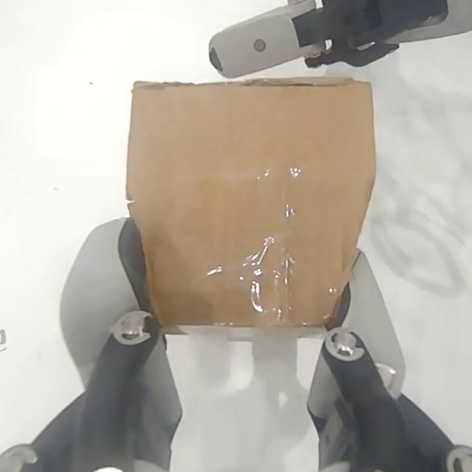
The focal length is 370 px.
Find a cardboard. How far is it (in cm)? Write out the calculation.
Position in the image: (250, 181)
Endpoints: (250, 81), (250, 326)
Span in the image = 326 − 81 = 245 px
True span ≈ 7.7 cm
Distance = focal length × true span ÷ span in the image = 370 × 7.7 ÷ 245 = 11.6 cm
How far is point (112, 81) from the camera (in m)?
0.243
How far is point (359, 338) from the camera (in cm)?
9.5
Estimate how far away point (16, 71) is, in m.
0.245
